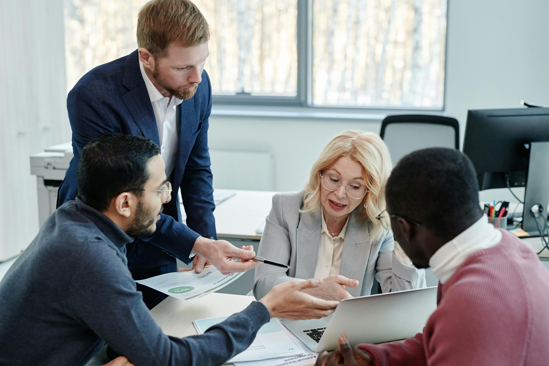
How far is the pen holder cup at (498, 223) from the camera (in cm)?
221.1
